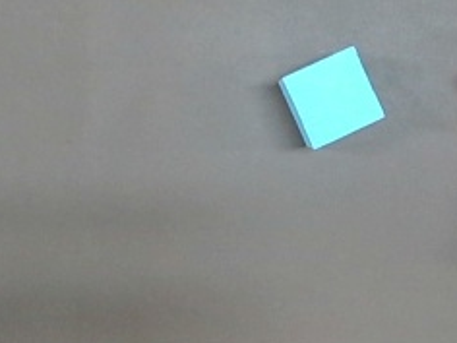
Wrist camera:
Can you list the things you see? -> I see a light-blue block on a plain grey surface.
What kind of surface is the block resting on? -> A plain grey surface
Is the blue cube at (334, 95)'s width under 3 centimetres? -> No
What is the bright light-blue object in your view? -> A block
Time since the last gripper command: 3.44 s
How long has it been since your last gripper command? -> It has been 3.44 s since my last gripper command.
